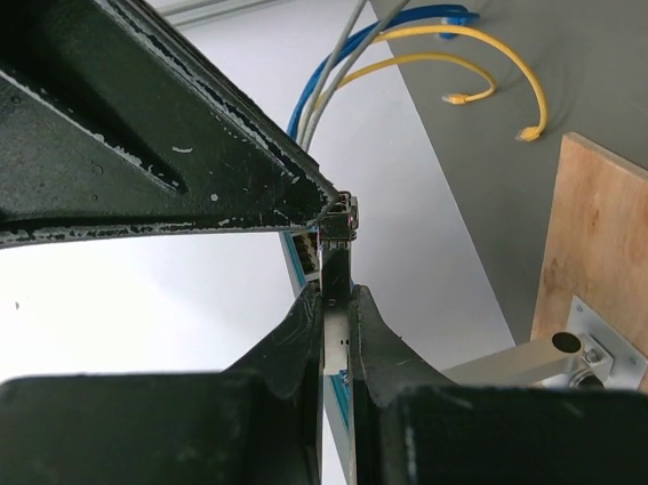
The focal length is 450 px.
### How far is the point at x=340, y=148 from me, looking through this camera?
approx. 75.3 centimetres

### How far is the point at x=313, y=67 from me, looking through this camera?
approx. 77.3 centimetres

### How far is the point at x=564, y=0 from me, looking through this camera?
approx. 38.0 centimetres

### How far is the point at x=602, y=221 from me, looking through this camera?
approx. 41.0 centimetres

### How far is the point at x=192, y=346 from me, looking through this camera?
approx. 68.5 centimetres

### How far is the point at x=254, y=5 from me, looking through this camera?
approx. 77.3 centimetres

